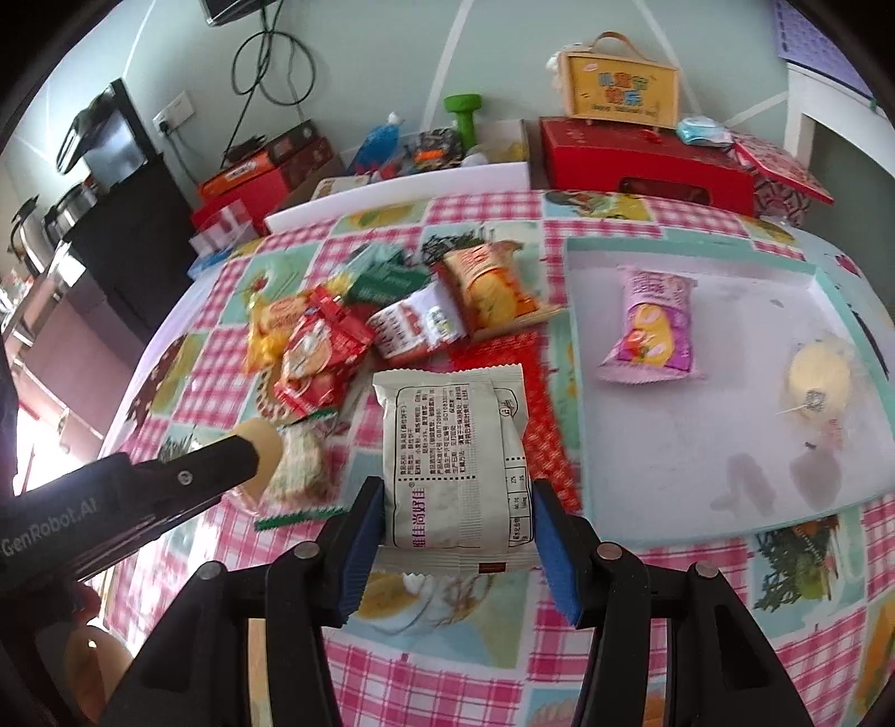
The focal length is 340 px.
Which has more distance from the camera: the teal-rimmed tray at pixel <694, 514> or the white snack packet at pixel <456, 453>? the teal-rimmed tray
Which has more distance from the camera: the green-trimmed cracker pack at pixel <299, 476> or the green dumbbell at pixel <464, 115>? the green dumbbell
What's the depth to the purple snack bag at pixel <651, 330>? 6.9 inches
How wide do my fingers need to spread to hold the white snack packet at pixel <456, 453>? 1.9 inches
